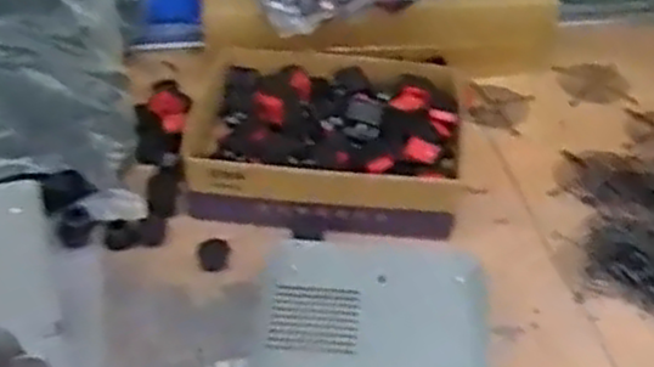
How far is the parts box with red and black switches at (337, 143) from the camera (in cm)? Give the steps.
Endpoints: (185, 135), (461, 152)
Real size ≈ 23.0 cm
Apparent size = √((461 - 185)² + (152 - 135)²) = 277 px
Focal length ≈ 930 px
Depth = focal length · real size / apparent size = 930 · 23.0 / 277 = 77.2 cm
